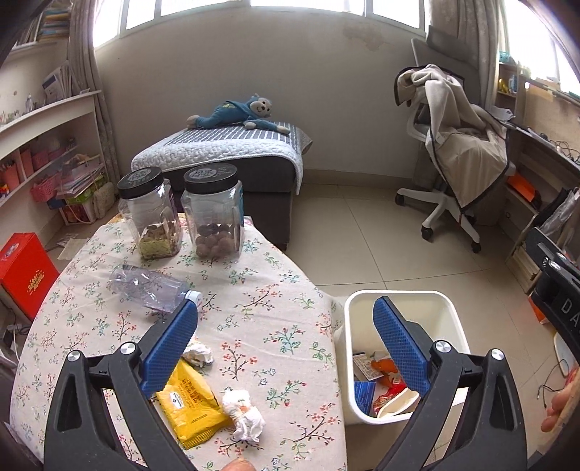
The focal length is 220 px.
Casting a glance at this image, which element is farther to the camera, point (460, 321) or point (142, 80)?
point (142, 80)

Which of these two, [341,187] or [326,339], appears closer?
[326,339]

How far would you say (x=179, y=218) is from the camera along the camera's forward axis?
1.583 ft

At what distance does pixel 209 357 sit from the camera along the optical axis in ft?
0.828

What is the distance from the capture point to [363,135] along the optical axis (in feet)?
3.641

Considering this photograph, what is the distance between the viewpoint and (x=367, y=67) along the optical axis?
0.859 meters

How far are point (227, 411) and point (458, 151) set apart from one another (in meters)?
0.953

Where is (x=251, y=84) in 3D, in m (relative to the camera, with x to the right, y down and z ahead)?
(-0.170, -0.785, 0.919)

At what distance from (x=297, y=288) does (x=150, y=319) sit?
0.817 feet

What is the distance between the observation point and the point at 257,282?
1.215ft

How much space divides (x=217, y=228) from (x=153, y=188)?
5.22 inches

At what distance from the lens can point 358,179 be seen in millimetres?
1264

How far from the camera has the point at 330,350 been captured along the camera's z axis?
277 millimetres

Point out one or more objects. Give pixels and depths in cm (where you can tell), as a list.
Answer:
- yellow packet (190, 406): 19.3 cm
- crumpled tissue (198, 353): 24.1 cm
- white bin (399, 295): 34.8 cm
- table (276, 308): 32.8 cm
- clear plastic bottle (152, 286)

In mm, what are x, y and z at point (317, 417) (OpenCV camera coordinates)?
(37, 209, 200)

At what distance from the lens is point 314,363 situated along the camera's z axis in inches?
10.19

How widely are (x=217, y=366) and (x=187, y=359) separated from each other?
4.1 cm

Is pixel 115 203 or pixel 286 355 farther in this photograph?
pixel 115 203
